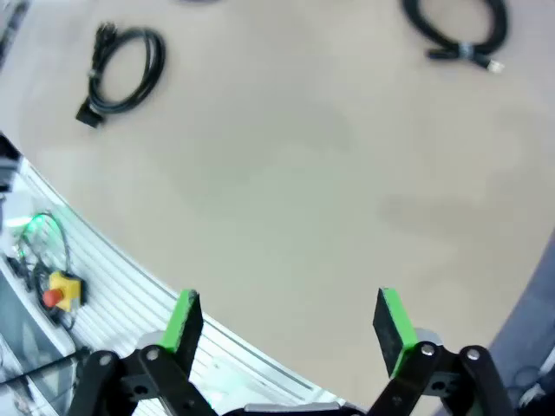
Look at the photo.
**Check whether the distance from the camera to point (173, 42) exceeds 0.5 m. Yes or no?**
No

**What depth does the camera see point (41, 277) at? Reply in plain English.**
The z-distance from the camera to point (41, 277) is 0.680 m.

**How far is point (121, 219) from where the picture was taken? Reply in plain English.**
Seen from the camera, point (121, 219) lies at a depth of 0.410 m.

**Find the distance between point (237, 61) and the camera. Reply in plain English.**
From where the picture was taken, point (237, 61) is about 0.347 m away.

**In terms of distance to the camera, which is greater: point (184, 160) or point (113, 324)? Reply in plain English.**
Between point (184, 160) and point (113, 324), the object deeper in the scene is point (113, 324).

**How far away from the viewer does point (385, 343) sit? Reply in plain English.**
The depth of point (385, 343) is 0.115 m.

